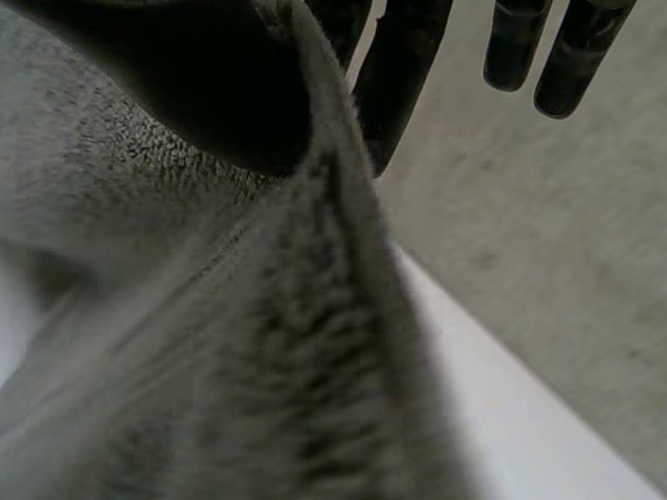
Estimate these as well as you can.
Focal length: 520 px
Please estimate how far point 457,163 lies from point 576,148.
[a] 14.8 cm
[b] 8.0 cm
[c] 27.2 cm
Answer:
[a]
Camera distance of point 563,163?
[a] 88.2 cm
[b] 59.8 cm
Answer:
[b]
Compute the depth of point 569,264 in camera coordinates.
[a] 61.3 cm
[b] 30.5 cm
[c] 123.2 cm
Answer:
[a]
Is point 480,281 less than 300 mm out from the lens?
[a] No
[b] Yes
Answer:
[a]
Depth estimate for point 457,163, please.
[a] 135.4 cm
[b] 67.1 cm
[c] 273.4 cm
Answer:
[b]
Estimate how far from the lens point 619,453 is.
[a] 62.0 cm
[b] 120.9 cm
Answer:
[a]
